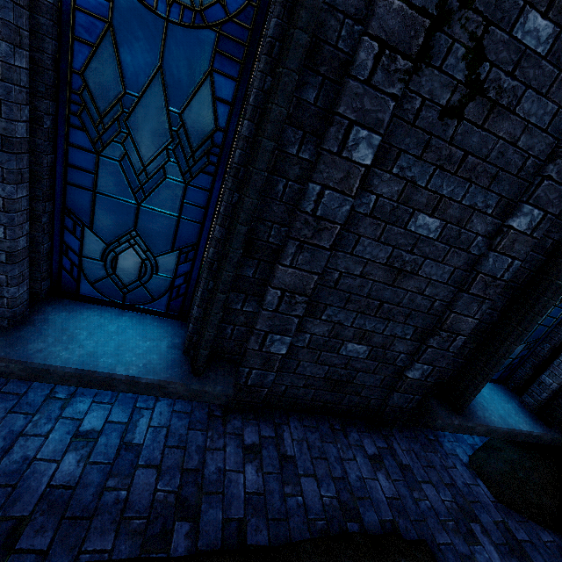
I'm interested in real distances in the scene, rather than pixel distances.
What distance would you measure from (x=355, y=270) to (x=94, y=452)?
109 inches

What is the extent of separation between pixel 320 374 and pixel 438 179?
2309 millimetres

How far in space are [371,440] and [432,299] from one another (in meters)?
1.93

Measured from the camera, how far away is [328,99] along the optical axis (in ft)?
6.68

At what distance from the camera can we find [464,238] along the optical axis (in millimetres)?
2727

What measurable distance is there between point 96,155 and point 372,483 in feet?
13.5

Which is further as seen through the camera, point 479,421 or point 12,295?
point 479,421

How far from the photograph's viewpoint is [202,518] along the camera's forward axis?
7.25 feet

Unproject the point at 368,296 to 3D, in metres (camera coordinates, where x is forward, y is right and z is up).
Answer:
(2.86, 0.89, -0.16)

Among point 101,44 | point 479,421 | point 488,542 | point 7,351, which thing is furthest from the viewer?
point 479,421

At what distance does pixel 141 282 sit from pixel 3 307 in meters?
1.04

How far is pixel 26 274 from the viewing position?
2.36 metres

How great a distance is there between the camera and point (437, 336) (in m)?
3.17

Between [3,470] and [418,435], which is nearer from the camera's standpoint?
[3,470]

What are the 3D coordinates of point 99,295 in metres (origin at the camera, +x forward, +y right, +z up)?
(2.85, -1.84, -0.15)

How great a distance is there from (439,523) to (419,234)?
2.92 m

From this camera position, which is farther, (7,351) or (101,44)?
(7,351)

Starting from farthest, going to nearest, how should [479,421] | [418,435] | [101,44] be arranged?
[418,435] > [479,421] > [101,44]

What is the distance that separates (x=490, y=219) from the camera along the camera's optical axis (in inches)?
105

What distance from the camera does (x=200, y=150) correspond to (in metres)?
2.41

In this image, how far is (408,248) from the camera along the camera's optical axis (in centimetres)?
268

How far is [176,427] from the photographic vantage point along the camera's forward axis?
279 cm

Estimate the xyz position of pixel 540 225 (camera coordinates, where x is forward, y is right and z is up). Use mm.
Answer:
(2709, 2502, 538)
